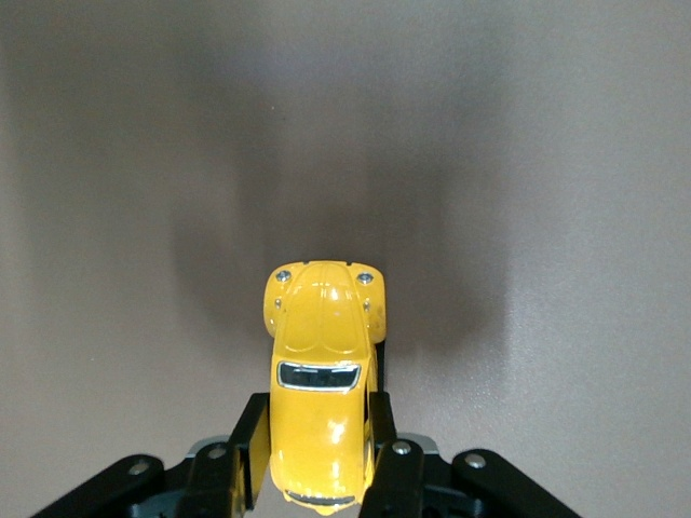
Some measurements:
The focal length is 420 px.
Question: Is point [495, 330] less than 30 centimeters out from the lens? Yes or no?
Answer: Yes

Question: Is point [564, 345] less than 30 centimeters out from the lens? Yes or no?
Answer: Yes

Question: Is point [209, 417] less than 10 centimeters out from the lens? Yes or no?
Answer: No

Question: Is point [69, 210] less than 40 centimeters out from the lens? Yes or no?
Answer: Yes

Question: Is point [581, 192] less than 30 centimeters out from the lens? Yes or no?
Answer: Yes

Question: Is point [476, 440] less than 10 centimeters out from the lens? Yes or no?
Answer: No

